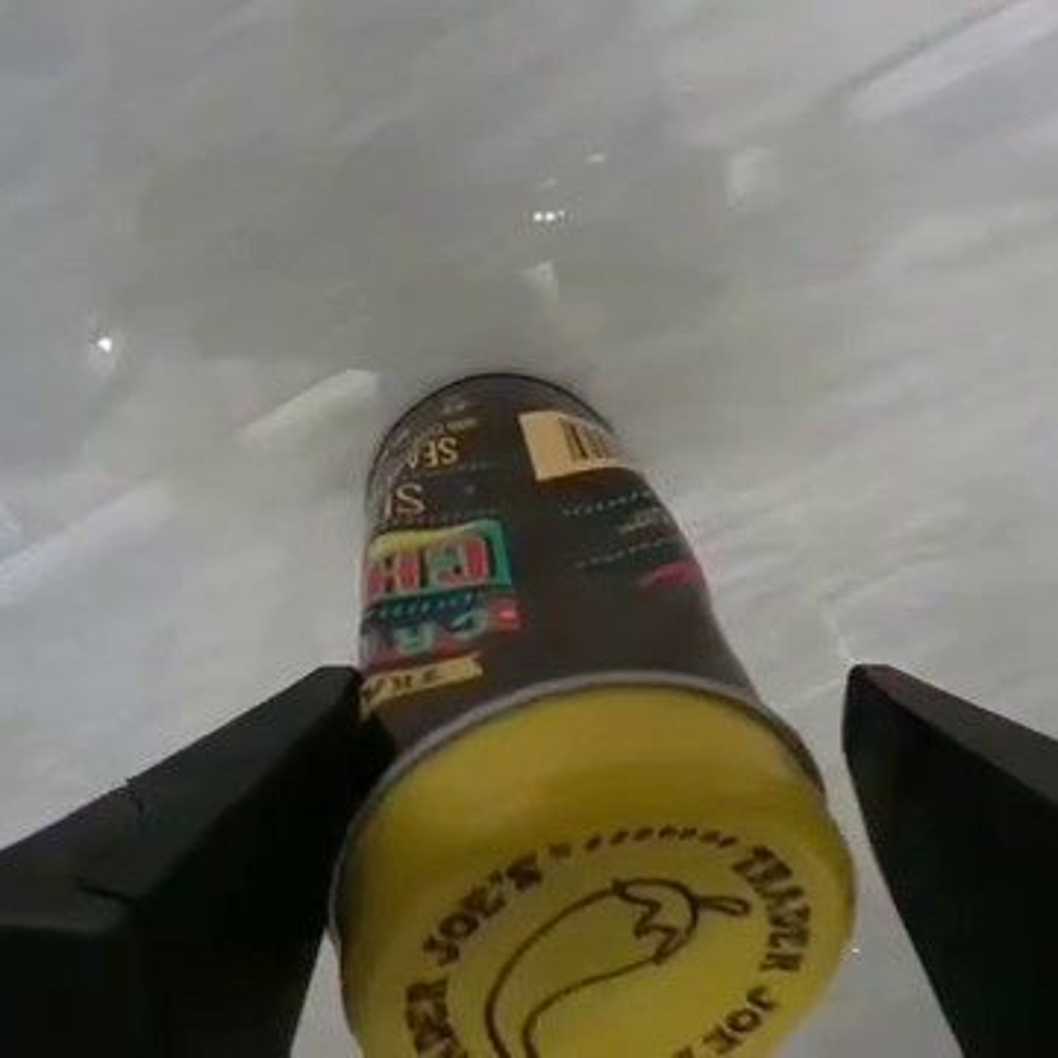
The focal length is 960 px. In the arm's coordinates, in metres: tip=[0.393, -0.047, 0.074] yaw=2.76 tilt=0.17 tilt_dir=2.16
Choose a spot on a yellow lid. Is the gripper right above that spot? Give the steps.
Yellow lid: pixel (583, 880)
Going straight down, the gripper lands at: (607, 704)
Error right in the image: about -0.009 m
Error up in the image: about 0.003 m
Image right, in the arm's axes = (cos(yaw), sin(yaw)) = (cos(2.76), sin(2.76)) = (-0.928, 0.372)
Image up, in the arm's axes = (-sin(yaw), cos(yaw)) = (-0.372, -0.928)
Move = error right * image right + error up * image up = -0.009 * (-0.928, 0.372) + 0.003 * (-0.372, -0.928) = (0.007, -0.006) m
Goal = tip + move = (0.393, -0.047) + (0.007, -0.006) = (0.400, -0.053) m
Length of the move = sqrt(0.007^2 + (-0.006)^2) = 0.009 m
Lined up (within 0.02 m)? 0.009 < 0.02, so yes
